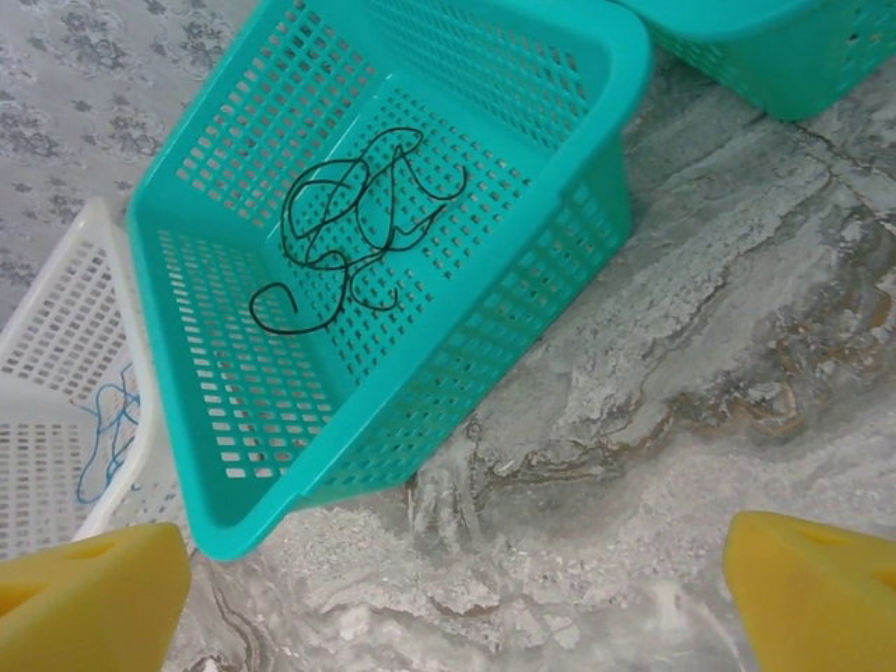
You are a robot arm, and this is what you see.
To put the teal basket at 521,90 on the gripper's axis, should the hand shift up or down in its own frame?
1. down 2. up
2. up
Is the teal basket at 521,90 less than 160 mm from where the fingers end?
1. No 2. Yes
1. No
